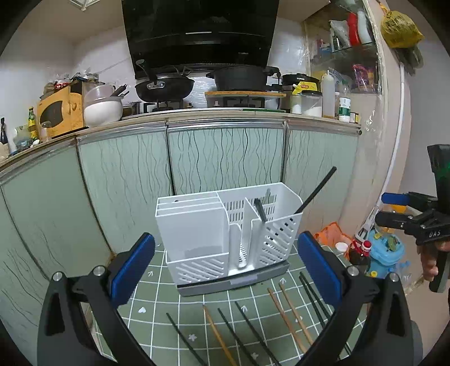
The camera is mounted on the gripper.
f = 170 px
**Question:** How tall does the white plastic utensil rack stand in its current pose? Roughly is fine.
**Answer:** The white plastic utensil rack rises 183 mm from the table.

